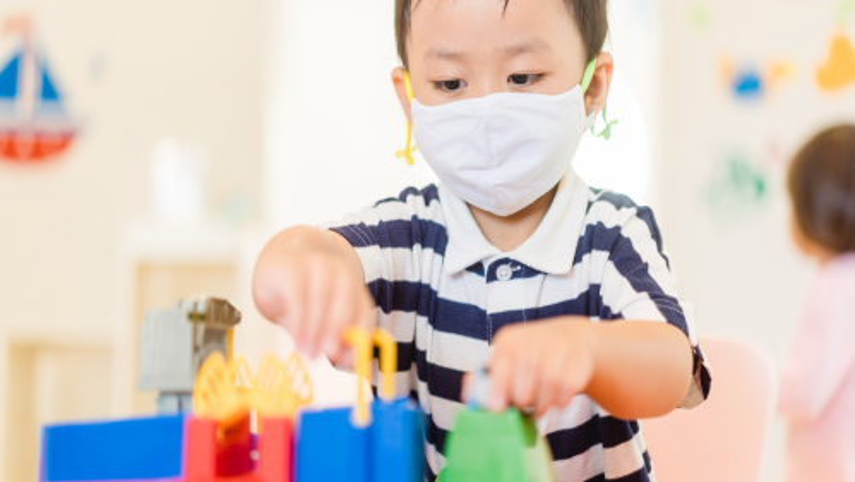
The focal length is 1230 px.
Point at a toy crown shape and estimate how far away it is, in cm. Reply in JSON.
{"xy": [251, 390], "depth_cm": 69.3}
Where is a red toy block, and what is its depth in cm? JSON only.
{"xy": [239, 451], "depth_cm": 69.2}
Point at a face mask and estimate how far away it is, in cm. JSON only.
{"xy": [502, 144], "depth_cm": 94.8}
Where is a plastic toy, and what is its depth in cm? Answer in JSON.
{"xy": [496, 445], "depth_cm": 61.1}
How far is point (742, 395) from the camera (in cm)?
112.2
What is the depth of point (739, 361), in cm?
114.6
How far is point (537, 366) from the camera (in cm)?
64.9
